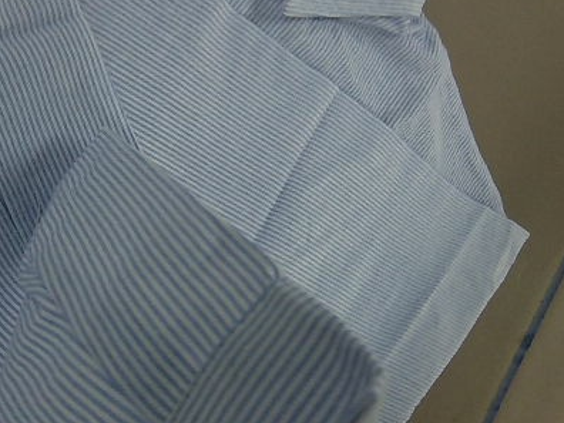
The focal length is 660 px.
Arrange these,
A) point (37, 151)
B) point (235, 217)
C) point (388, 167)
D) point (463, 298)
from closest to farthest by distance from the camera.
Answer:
point (37, 151) < point (235, 217) < point (388, 167) < point (463, 298)

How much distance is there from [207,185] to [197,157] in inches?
0.60

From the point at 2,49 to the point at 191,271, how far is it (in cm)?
13.3

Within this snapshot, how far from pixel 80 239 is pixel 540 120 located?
1.204ft

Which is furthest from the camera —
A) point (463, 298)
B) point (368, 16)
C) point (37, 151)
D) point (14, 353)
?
point (463, 298)

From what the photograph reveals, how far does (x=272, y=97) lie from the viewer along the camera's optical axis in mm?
335

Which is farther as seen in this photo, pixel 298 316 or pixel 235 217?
pixel 235 217

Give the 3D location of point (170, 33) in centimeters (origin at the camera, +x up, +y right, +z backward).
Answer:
(8.0, -5.0, -29.4)

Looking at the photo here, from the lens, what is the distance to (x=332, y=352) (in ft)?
0.567

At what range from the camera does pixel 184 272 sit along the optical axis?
0.621 feet

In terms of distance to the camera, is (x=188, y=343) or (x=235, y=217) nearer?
(x=188, y=343)

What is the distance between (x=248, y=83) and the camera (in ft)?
1.065

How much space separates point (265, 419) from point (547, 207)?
379mm

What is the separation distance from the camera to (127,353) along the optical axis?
187 millimetres

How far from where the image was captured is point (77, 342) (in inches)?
7.75

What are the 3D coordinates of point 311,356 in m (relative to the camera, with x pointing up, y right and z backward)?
(-0.038, 0.007, -0.174)

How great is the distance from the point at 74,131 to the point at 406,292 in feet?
0.753

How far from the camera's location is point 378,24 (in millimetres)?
368

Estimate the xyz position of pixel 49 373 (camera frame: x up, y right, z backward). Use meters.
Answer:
(-0.050, -0.072, -0.199)

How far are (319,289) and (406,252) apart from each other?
0.070m

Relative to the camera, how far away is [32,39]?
258 mm

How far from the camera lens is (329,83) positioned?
0.354 metres

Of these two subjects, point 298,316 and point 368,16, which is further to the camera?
point 368,16
